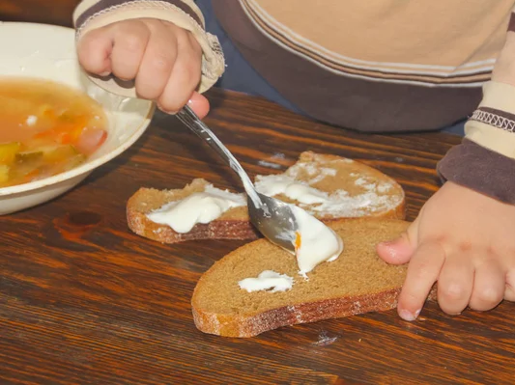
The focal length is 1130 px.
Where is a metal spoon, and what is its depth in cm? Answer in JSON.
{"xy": [257, 202], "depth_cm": 54.2}
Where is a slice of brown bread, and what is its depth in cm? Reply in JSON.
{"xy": [308, 171], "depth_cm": 60.1}
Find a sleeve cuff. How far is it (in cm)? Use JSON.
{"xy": [508, 180], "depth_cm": 53.5}
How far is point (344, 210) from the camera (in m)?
0.578
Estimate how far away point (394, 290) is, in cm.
51.2
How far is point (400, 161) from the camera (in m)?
0.624
